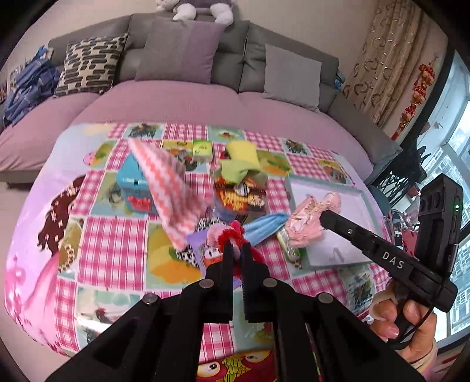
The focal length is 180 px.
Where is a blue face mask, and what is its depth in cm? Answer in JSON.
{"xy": [258, 230], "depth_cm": 27.2}
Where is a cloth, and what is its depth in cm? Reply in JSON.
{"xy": [180, 208], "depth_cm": 27.1}
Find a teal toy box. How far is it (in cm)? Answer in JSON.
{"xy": [132, 183], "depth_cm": 23.5}
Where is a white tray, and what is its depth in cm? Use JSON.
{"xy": [322, 255], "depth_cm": 34.0}
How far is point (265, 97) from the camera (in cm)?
90.8
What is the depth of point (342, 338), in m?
0.042
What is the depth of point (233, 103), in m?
0.757
